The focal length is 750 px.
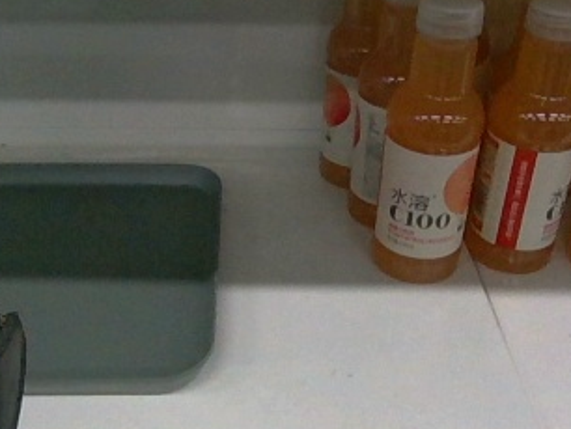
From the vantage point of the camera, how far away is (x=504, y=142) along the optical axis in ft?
1.628

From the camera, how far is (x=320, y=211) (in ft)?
1.995

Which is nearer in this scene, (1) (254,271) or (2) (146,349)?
(2) (146,349)

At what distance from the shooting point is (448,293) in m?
0.528

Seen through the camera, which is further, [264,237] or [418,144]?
[264,237]

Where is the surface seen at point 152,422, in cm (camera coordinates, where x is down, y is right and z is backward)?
(11.5, -7.4, -41.8)

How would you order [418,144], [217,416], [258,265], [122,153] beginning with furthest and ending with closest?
[122,153] > [258,265] > [418,144] > [217,416]

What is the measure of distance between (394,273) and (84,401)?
23.0 cm

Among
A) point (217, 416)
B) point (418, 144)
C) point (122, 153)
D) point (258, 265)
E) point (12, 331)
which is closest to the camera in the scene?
point (12, 331)

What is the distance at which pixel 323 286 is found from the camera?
530 millimetres

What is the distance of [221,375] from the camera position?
0.451m

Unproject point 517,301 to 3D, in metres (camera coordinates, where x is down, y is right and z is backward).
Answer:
(0.059, 0.159, -0.525)

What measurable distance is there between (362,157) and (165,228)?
16.0cm

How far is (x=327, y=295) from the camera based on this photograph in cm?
52.0

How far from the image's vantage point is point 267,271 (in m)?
0.542

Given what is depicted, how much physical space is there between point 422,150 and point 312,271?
12.3cm

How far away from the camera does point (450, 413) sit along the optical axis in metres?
0.434

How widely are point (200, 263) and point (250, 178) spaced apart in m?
0.134

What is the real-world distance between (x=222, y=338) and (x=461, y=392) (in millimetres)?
148

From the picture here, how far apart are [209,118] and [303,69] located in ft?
0.317

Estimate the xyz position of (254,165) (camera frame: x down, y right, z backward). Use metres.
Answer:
(-0.044, -0.028, -0.665)

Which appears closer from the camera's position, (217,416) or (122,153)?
(217,416)

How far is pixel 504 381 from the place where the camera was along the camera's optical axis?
0.459 meters
